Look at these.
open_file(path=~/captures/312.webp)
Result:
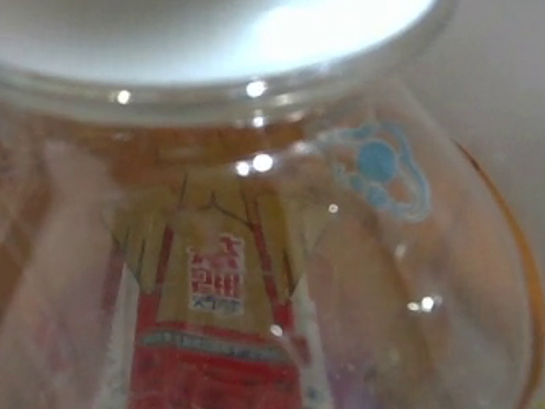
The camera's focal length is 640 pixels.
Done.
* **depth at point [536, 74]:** 230 millimeters
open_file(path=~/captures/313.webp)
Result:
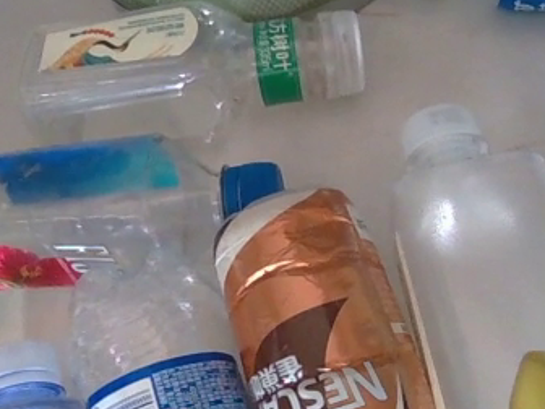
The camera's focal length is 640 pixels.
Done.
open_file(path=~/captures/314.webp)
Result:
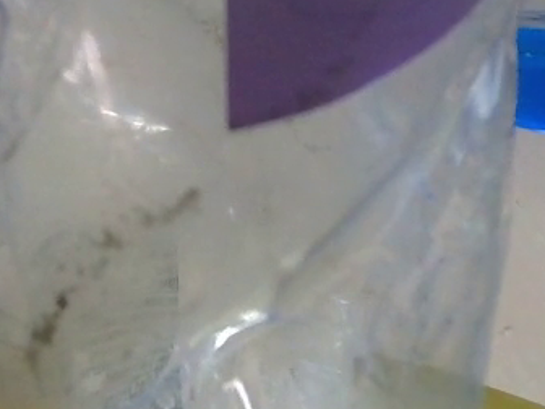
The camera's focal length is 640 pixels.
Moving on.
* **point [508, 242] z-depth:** 147 millimeters
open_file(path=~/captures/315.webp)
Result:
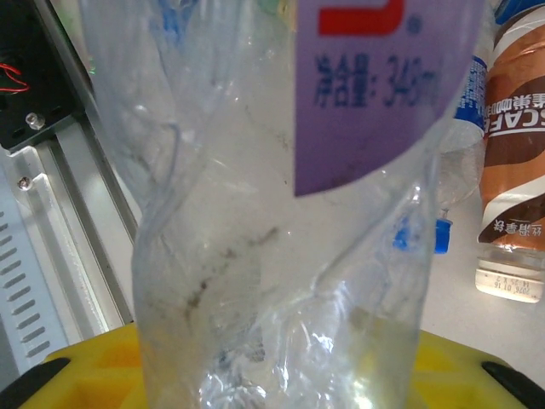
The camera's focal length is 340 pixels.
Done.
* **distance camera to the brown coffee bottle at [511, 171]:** 183 millimeters
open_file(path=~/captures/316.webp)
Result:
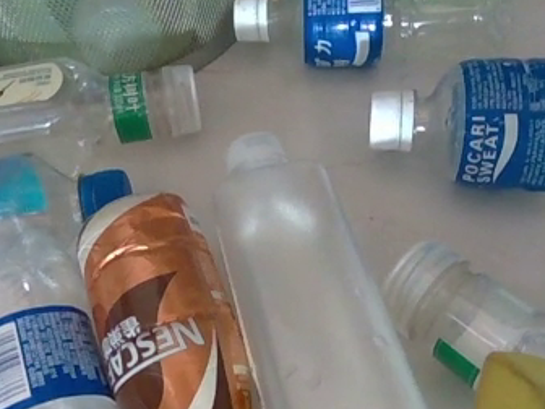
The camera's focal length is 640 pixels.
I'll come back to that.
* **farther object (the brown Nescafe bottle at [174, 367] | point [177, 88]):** point [177, 88]
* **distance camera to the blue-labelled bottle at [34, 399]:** 233 millimeters
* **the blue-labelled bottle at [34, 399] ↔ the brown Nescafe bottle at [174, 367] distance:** 53 millimeters
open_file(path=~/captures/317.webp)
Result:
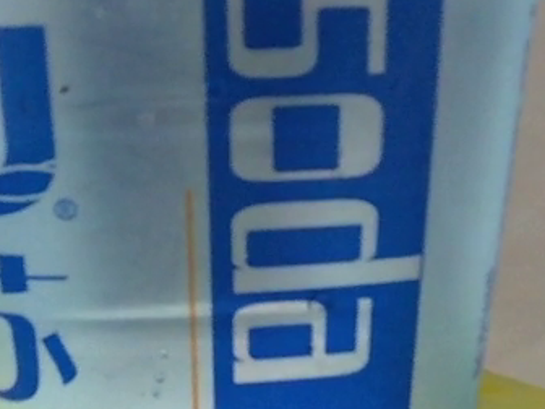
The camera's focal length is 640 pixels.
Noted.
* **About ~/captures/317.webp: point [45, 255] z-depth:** 53 millimeters
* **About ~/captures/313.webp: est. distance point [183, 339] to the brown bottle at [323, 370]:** 48 millimeters
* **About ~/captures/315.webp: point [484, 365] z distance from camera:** 62 millimeters
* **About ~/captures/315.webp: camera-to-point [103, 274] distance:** 241 millimeters
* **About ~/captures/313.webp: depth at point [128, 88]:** 281 millimeters
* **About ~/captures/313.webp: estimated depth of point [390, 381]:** 199 millimeters
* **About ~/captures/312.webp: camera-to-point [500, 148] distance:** 241 millimeters
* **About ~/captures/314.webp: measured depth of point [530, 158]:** 142 millimeters
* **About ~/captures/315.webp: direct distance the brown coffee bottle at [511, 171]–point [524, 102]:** 37 millimeters
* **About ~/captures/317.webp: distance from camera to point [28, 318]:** 54 millimeters
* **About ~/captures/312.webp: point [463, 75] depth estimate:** 245 millimeters
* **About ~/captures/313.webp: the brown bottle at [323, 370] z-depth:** 199 millimeters
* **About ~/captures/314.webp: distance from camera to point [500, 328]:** 152 millimeters
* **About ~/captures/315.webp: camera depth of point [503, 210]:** 187 millimeters
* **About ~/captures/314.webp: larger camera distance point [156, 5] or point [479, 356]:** point [479, 356]
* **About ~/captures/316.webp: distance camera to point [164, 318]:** 247 millimeters
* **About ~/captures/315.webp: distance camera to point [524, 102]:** 178 millimeters
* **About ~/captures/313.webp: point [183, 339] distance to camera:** 216 millimeters
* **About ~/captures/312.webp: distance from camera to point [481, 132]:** 244 millimeters
